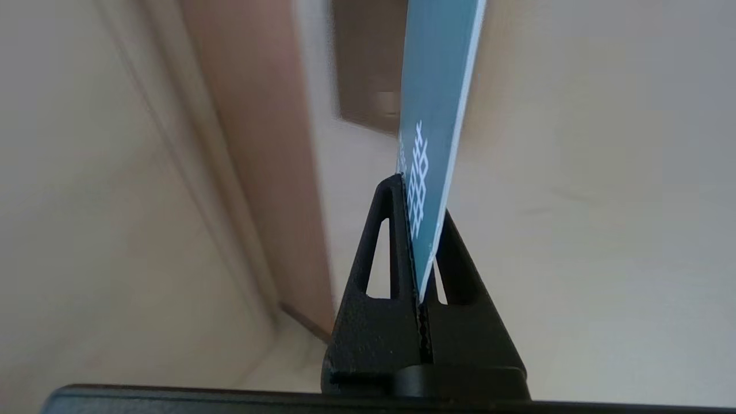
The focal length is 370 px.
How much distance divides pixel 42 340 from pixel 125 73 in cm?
35.5

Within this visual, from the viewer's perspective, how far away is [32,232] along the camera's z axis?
1.347ft

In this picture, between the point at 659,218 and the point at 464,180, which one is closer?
the point at 659,218

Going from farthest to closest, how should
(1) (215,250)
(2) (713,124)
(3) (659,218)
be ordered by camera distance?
(1) (215,250) > (3) (659,218) > (2) (713,124)

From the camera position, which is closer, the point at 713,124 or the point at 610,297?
the point at 713,124

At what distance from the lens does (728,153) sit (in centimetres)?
13.6

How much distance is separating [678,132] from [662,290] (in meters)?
0.094

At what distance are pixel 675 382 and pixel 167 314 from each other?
67.6cm

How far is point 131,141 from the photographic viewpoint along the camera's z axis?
46.7 centimetres

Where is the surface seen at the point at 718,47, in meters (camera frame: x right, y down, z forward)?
(0.115, -0.053, 0.118)

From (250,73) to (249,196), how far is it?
310mm

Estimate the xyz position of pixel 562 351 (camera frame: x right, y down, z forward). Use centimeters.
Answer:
(14.5, 10.5, 26.9)

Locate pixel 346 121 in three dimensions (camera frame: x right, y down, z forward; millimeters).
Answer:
(-13, -58, 242)

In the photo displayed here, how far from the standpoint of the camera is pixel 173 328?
0.660 meters

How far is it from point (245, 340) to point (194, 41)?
2.171 feet

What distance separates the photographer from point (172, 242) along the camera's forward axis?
1.916 feet

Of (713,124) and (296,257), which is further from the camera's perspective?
(296,257)

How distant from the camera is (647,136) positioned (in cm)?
14.7

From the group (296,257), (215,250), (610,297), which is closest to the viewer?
(610,297)

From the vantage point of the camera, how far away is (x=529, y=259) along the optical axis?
229mm

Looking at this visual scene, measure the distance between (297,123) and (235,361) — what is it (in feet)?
2.105

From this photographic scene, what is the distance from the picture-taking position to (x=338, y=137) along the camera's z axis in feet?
0.837

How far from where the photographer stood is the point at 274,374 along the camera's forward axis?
0.929m
